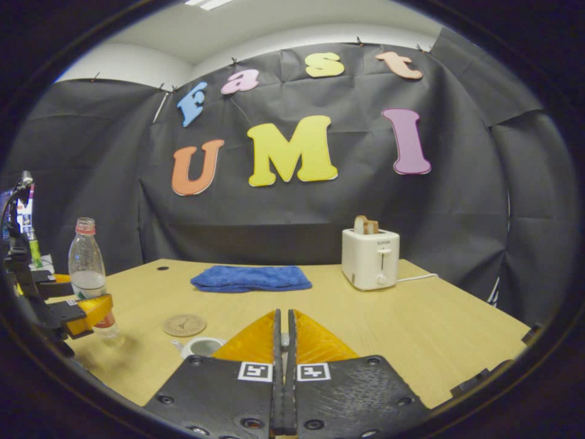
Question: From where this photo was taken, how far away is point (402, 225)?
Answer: It's 632 mm away.

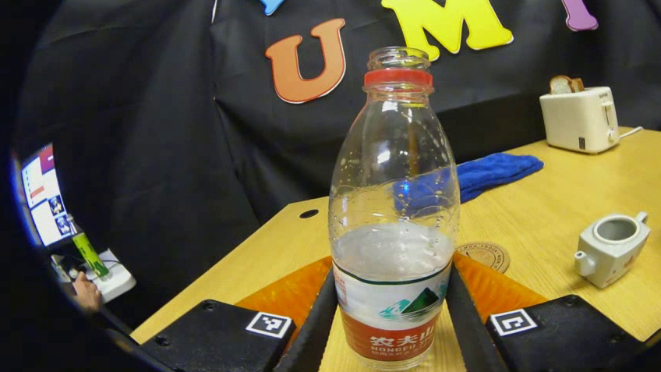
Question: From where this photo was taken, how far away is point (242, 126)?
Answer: It's 808 mm away.

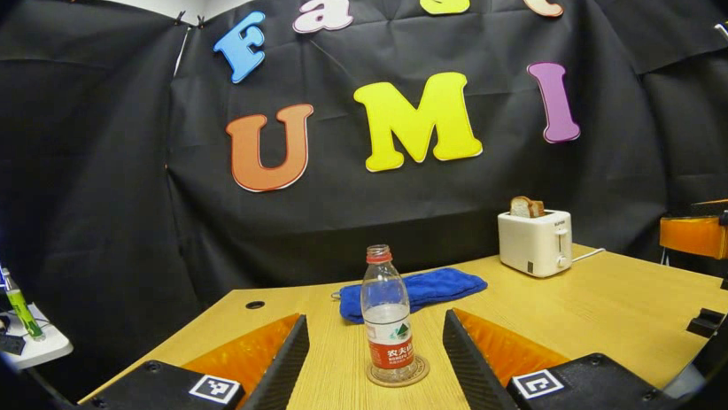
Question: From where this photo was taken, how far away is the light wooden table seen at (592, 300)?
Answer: It's 365 mm away.

